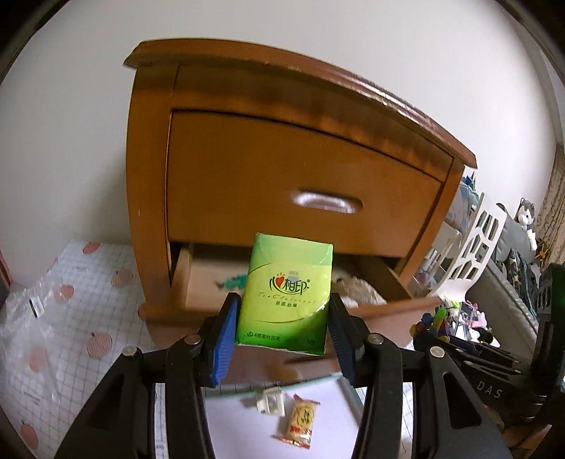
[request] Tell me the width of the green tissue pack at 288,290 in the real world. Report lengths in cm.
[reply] 4.5cm
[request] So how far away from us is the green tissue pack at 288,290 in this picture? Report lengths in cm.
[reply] Estimated at 11.0cm.
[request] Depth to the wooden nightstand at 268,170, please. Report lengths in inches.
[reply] Its depth is about 8.6in.
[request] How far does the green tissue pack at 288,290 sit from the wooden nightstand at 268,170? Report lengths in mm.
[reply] Just about 148mm.
